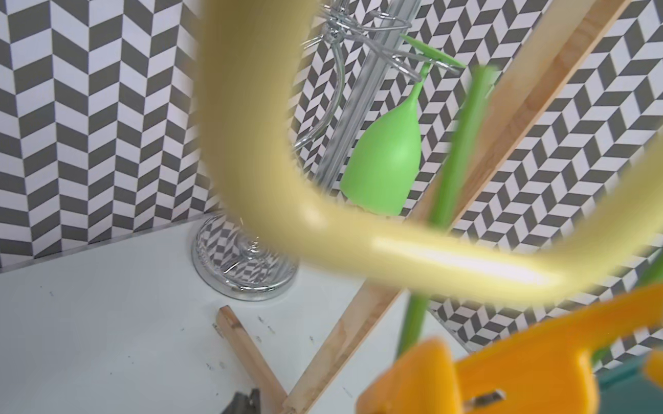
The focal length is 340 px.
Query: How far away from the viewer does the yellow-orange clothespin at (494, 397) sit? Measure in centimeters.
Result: 6.6
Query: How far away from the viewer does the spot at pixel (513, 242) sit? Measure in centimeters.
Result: 51.7
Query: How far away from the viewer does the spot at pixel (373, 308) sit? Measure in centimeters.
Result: 24.2
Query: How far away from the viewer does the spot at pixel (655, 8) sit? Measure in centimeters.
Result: 36.6
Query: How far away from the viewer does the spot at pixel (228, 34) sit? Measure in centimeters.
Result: 3.2
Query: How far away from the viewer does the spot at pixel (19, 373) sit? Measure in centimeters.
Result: 31.0
